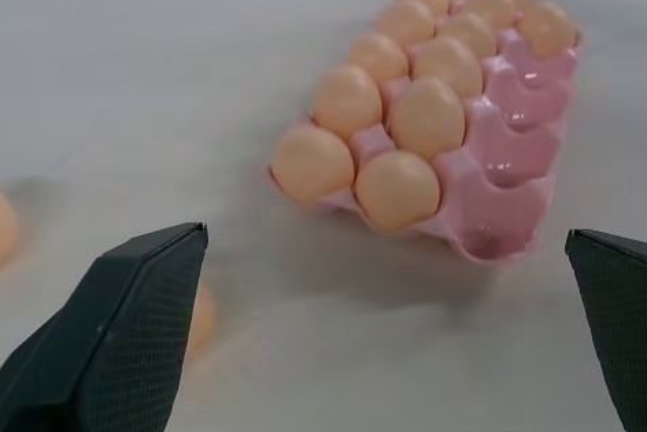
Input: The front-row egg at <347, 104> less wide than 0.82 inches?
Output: No
